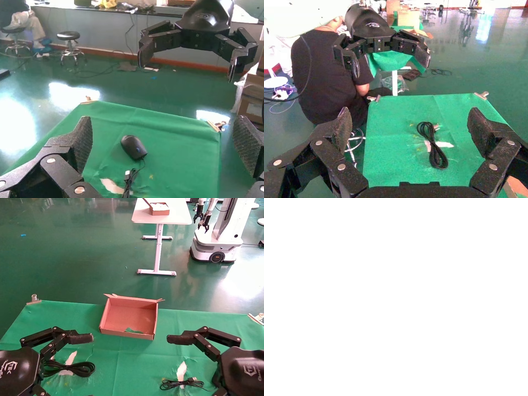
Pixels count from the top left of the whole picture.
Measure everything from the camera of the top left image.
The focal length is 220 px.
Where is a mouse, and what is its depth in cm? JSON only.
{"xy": [132, 146], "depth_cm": 65.8}
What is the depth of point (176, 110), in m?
2.080
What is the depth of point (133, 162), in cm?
64.5
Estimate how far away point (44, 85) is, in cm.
240.3
